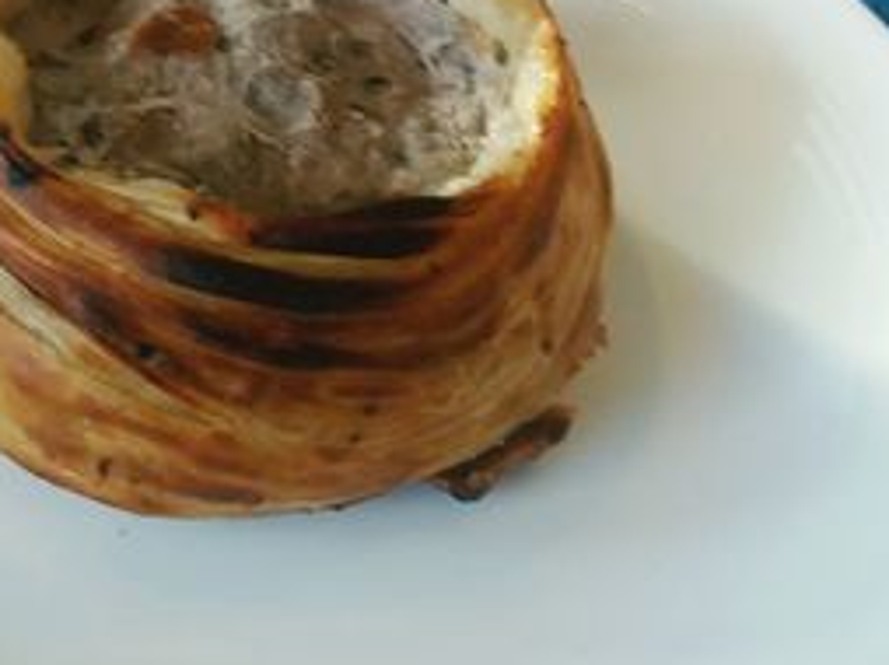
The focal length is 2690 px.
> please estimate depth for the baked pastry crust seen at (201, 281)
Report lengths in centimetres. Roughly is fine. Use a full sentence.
The range from the camera to the baked pastry crust seen at (201, 281) is 36 centimetres.
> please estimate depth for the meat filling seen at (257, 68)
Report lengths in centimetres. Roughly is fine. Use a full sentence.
The range from the camera to the meat filling seen at (257, 68) is 39 centimetres.
